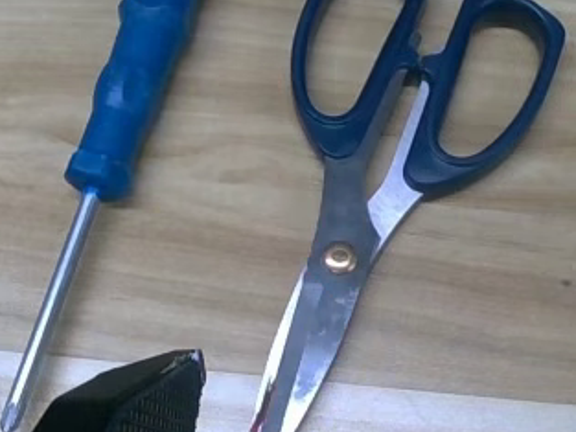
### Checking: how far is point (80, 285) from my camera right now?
0.211 metres

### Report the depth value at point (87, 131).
0.220 metres

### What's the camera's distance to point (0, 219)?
0.223 metres

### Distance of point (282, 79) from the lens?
0.238 metres

